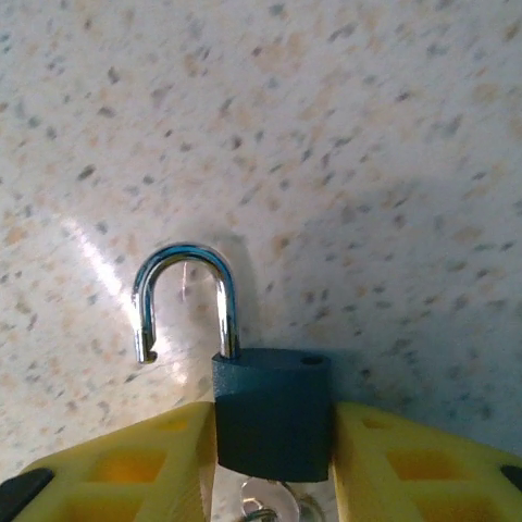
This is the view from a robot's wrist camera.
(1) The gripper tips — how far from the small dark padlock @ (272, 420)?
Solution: 12 mm from the fingertips.
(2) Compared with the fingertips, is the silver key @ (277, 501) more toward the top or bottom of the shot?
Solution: The silver key @ (277, 501) is nearer the bottom of the shot than the fingertips.
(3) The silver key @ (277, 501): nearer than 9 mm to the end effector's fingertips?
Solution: No
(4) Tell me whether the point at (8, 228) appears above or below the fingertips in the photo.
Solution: In the photo, the point at (8, 228) is above the fingertips.
